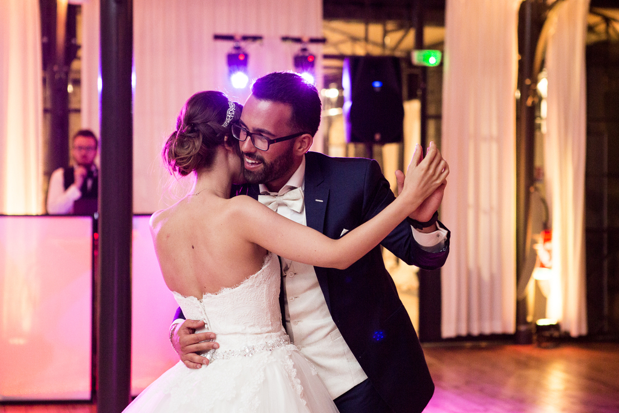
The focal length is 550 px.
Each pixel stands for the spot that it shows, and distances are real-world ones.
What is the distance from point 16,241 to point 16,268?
0.17m

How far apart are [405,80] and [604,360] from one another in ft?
10.2

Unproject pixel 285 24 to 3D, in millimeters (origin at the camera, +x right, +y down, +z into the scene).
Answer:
(-225, -1717, 5156)

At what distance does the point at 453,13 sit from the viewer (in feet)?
16.7

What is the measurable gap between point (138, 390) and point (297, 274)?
222cm

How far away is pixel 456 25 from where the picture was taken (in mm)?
5098

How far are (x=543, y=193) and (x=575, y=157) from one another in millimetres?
444

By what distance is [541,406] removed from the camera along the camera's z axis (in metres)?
3.66

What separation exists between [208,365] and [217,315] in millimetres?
143

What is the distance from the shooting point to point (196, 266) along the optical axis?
60.5 inches

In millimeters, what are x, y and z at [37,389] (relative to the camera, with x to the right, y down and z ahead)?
(-1716, 1157, 3451)

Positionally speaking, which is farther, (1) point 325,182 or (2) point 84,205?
(2) point 84,205

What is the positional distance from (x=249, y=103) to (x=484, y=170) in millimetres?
3960

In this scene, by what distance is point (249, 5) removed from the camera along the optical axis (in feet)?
16.8

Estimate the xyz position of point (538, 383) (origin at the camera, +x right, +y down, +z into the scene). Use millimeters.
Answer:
(1730, 1339, 4133)

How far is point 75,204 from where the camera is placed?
15.4 ft

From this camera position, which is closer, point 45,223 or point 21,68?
point 45,223

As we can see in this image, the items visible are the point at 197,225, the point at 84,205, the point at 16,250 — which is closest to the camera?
the point at 197,225

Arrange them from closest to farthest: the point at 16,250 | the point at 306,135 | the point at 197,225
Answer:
the point at 197,225, the point at 306,135, the point at 16,250

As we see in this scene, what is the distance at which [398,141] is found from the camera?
4699 mm

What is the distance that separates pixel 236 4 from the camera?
201 inches

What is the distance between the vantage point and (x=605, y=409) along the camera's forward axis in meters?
3.61
